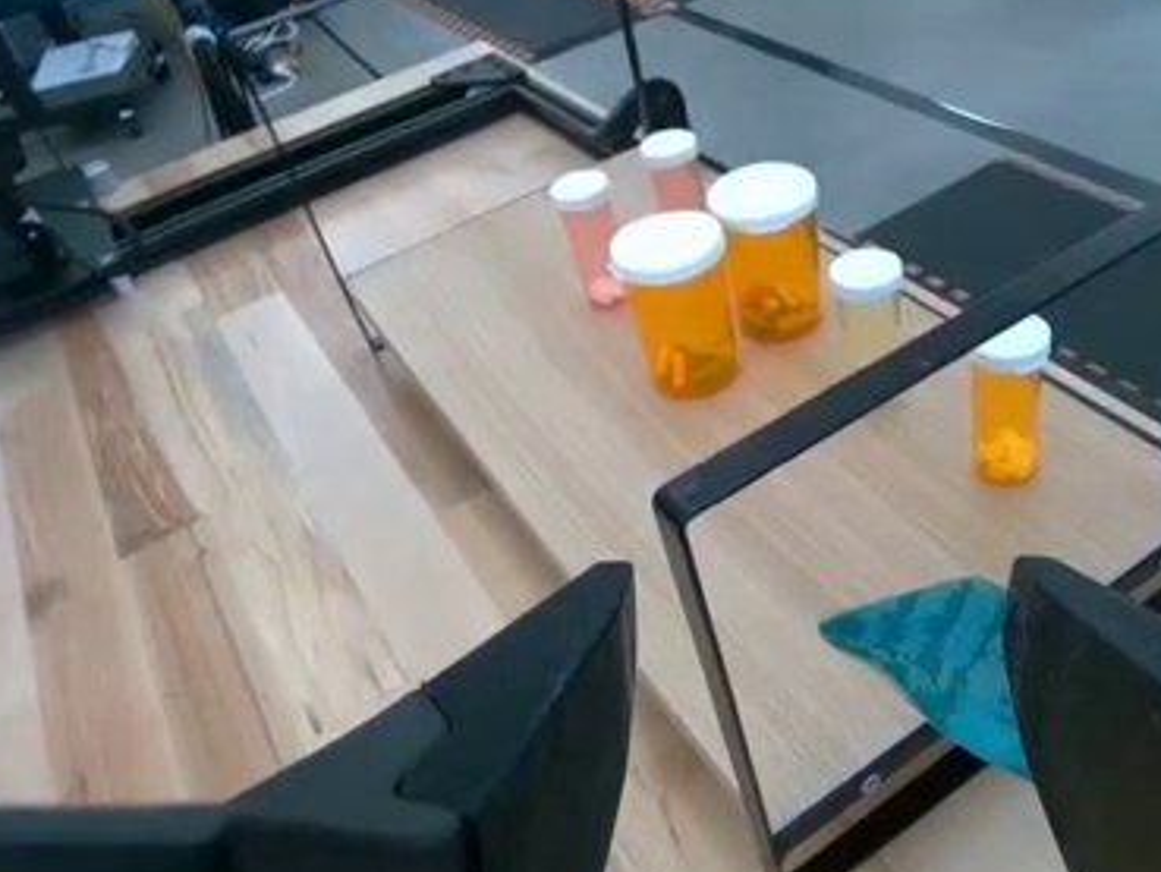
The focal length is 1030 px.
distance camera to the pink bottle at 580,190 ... 45.2 cm
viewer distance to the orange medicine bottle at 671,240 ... 39.4 cm
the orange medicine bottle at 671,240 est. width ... 3.7 cm
